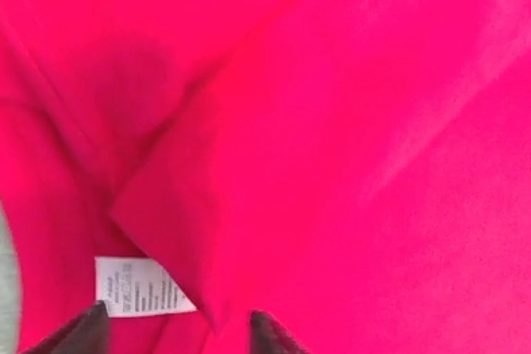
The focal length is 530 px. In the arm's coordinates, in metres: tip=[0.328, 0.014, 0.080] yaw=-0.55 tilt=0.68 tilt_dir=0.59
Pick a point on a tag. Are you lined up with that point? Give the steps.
Tag: at (137, 288)
Where the gripper would land if lowered vertically: (133, 259)
Offset right in the image: about 0.002 m
Offset up in the image: about -0.013 m
Image right, in the arm's axes = (cos(yaw), sin(yaw)) = (cos(-0.55), sin(-0.55)) = (0.853, -0.523)
Image up, in the arm's axes = (-sin(yaw), cos(yaw)) = (0.523, 0.853)
Move = offset right * image right + offset up * image up = 0.002 * (0.853, -0.523) + (-0.013) * (0.523, 0.853) = (-0.005, -0.012) m
Goal = tip + move = (0.328, 0.014) + (-0.005, -0.012) = (0.323, 0.002) m
Length of the move = sqrt((-0.005)^2 + (-0.012)^2) = 0.013 m
Lined up (within 0.02 m)? 0.013 < 0.02, so yes
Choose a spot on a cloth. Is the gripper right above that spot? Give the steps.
Cloth: at (361, 133)
Where the gripper would land if lowered vertically: (133, 259)
Offset right in the image: about 0.095 m
Offset up in the image: about 0.049 m
Image right, in the arm's axes = (cos(yaw), sin(yaw)) = (cos(-0.55), sin(-0.55)) = (0.853, -0.523)
Image up, in the arm's axes = (-sin(yaw), cos(yaw)) = (0.523, 0.853)
Move = offset right * image right + offset up * image up = 0.095 * (0.853, -0.523) + 0.049 * (0.523, 0.853) = (0.107, -0.008) m
Goal = tip + move = (0.328, 0.014) + (0.107, -0.008) = (0.435, 0.006) m
Length of the move = sqrt(0.107^2 + (-0.008)^2) = 0.107 m
Lined up (within 0.02 m)? 0.107 >= 0.02, so no
